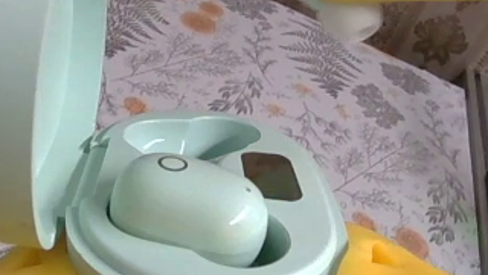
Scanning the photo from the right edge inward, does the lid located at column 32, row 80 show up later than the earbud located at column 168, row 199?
Yes
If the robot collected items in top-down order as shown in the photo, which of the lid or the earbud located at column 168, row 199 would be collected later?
The earbud
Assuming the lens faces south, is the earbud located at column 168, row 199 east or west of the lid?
West
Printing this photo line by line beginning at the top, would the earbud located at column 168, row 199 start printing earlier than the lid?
No
